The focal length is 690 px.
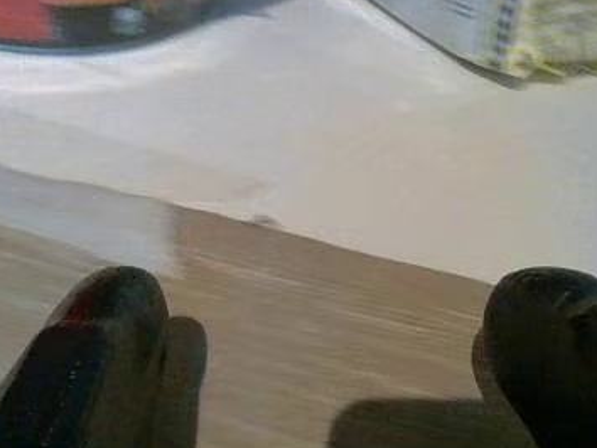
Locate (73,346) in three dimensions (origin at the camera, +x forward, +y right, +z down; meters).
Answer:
(0.074, -0.025, 0.013)

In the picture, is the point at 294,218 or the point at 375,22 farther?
the point at 375,22

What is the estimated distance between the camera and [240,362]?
0.379 ft

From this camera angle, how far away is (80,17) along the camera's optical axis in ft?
0.662

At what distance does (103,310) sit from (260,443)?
3.5 centimetres

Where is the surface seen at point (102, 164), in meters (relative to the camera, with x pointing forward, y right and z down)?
(0.162, -0.047, -0.014)

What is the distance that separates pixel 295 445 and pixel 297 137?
99mm

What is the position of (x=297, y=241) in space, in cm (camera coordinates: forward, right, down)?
(14.4, 0.0, 0.4)

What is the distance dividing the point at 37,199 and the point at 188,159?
0.125ft

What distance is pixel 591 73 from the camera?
237 millimetres

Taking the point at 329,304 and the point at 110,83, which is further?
the point at 110,83

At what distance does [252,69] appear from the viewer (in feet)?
0.705

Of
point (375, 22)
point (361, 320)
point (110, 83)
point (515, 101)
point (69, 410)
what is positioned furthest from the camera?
point (375, 22)

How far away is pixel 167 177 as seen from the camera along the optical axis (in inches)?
6.33

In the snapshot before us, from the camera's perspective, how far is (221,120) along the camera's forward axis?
0.187 meters

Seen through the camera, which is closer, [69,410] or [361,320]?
[69,410]

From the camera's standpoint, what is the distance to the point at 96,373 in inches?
2.74

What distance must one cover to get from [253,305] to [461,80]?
0.132 metres

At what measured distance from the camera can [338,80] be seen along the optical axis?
0.709ft

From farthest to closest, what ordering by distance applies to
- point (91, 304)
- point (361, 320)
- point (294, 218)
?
point (294, 218), point (361, 320), point (91, 304)

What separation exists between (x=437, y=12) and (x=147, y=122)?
0.366ft

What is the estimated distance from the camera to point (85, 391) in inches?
2.63

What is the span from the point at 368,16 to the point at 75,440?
0.229 metres
